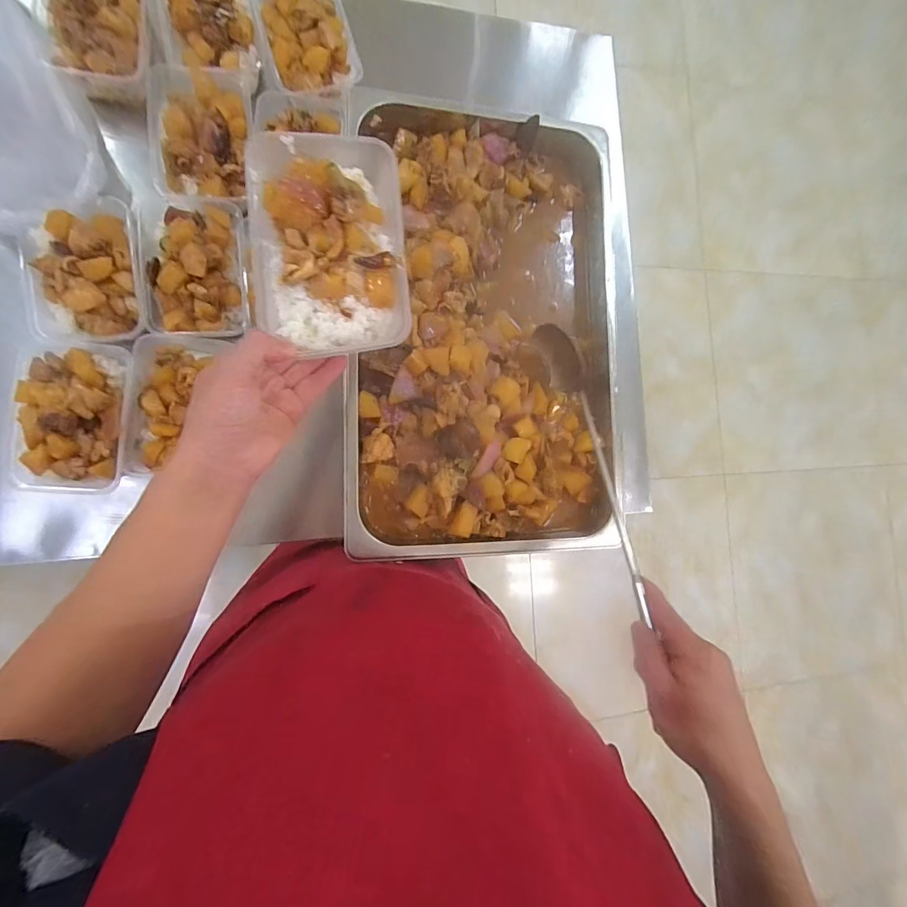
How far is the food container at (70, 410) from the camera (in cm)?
49.7
